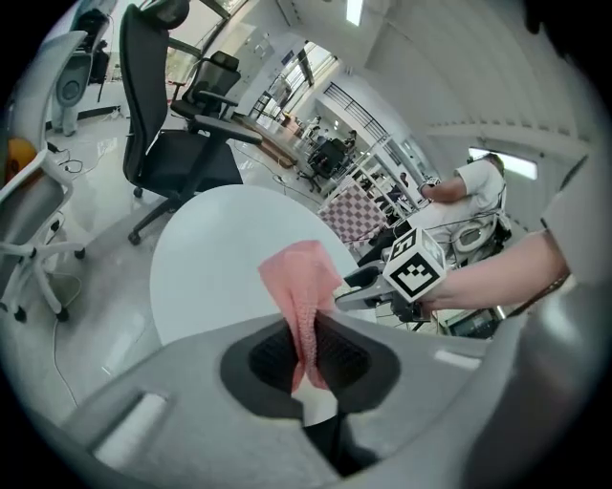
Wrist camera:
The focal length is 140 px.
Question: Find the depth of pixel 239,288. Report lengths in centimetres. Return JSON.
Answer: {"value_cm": 18.9}

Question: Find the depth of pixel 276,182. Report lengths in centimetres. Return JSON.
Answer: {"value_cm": 212.4}

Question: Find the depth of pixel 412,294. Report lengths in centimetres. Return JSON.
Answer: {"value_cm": 17.4}

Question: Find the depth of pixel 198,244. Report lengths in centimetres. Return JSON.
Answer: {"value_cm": 18.0}

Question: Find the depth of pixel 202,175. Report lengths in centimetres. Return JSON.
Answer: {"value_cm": 46.4}

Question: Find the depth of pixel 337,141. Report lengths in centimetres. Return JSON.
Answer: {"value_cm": 269.0}

